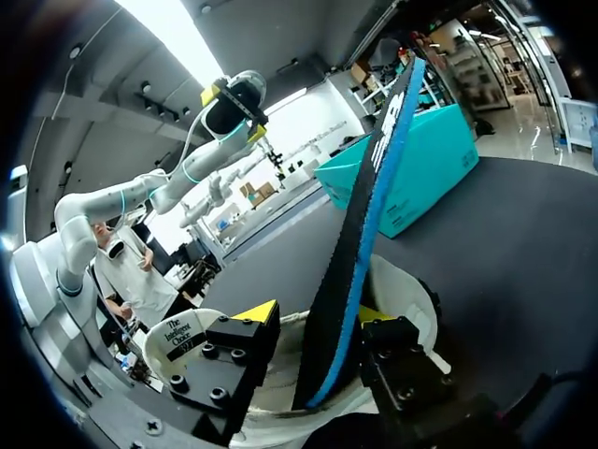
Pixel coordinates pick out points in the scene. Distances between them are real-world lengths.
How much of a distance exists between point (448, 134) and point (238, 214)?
4.642 m

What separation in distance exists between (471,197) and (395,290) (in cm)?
26.6

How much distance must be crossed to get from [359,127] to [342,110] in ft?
2.040

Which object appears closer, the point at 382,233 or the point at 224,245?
the point at 382,233

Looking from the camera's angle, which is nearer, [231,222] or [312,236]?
[312,236]

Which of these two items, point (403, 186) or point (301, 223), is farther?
point (301, 223)

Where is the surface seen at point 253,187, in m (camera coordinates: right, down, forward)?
(-1.396, -0.991, 4.364)

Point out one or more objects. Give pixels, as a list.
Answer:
- insole (364, 207)

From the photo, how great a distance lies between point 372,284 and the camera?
122 millimetres

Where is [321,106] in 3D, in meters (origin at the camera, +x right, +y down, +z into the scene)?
(0.208, -3.121, 4.255)

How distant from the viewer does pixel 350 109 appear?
421.3 centimetres

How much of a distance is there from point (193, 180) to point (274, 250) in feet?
1.185

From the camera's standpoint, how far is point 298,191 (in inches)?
62.58

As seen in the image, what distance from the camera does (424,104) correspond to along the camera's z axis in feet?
7.754

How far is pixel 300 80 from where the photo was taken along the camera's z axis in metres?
3.937

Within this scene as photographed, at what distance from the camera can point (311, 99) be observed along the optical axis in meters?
4.189

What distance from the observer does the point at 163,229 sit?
14.514ft

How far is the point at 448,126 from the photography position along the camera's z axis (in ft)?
0.891
